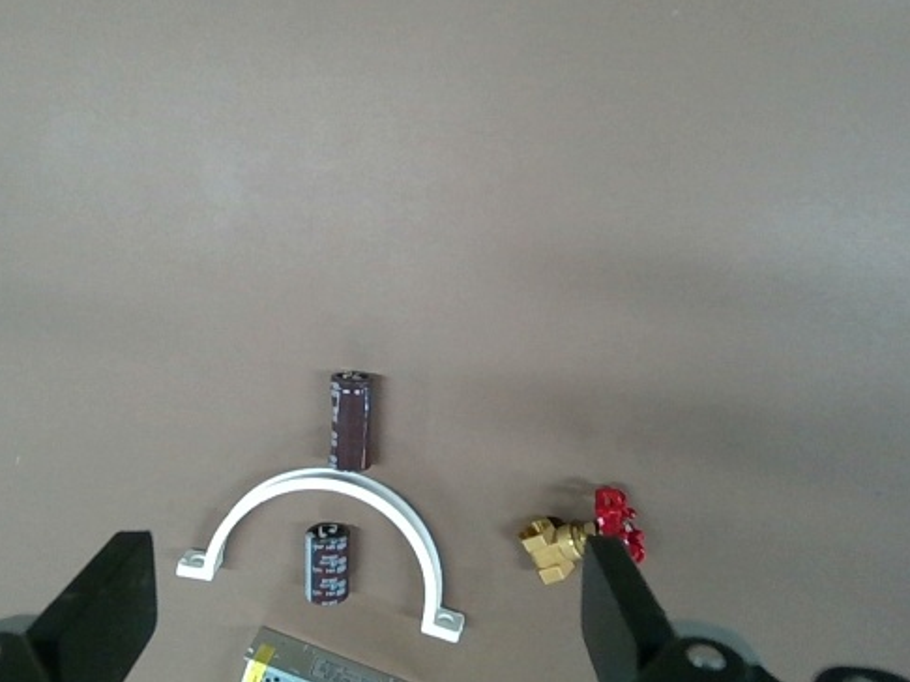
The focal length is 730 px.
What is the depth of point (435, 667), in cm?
51.2
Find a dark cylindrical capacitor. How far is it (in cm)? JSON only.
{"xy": [326, 540], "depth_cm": 48.2}
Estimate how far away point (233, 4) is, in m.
0.474
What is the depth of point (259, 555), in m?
0.515
